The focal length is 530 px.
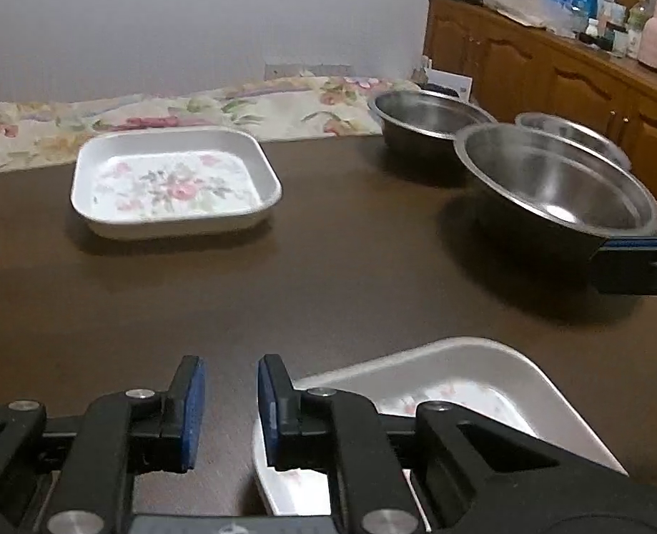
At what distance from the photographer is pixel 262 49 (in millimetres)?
2084

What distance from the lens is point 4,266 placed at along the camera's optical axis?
0.984 feet

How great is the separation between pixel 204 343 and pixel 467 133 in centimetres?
27.2

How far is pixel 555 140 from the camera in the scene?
0.44 meters

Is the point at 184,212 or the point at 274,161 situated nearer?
the point at 184,212

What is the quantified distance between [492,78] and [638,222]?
70.58 inches

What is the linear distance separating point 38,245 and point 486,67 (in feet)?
6.57

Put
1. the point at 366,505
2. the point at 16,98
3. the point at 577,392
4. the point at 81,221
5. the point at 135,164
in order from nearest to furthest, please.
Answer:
1. the point at 366,505
2. the point at 577,392
3. the point at 81,221
4. the point at 135,164
5. the point at 16,98

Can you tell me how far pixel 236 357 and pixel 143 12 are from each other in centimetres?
194.8

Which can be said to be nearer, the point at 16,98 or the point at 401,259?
the point at 401,259

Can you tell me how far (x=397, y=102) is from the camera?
533 millimetres

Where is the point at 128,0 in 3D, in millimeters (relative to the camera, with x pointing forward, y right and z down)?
(1740, -729, -1021)

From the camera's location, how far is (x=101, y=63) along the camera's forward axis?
6.039 ft

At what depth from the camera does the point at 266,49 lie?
209.1 cm

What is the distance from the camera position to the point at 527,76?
175.6 cm

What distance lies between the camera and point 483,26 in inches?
75.82

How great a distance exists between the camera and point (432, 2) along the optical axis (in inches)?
86.51

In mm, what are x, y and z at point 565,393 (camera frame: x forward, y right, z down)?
(281, 139, 72)

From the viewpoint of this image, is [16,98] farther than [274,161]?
Yes

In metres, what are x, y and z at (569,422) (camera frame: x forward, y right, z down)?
(0.222, 0.114, 0.071)

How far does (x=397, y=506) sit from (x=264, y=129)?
3.933ft

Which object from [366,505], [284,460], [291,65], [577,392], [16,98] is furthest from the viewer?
[291,65]

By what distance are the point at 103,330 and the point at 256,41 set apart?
6.663 feet
